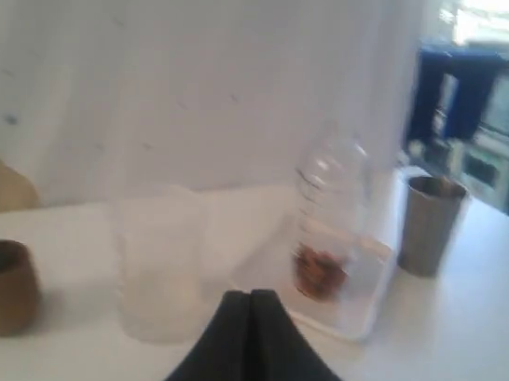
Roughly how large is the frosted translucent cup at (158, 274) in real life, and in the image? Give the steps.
Actual span ≈ 16.6 cm
Opposite edges: (158, 185), (158, 342)
Span in pixels = 342 - 185 = 157 px
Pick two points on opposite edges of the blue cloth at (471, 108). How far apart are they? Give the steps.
Actual span ≈ 32.8 cm
Opposite edges: (469, 140), (476, 50)
Span in pixels = √((476 - 469)² + (140 - 50)²) = 90 px
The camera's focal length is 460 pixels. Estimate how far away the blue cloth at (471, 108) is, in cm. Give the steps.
Depth = focal length × actual span / span in pixels = 460 × 32.8 / 90 = 167.6 cm
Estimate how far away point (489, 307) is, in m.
0.593
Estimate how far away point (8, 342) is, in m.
0.464
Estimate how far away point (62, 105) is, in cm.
63.2
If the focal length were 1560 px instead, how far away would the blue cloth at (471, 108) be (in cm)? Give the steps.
Depth = focal length × actual span / span in pixels = 1560 × 32.8 / 90 = 568.5 cm
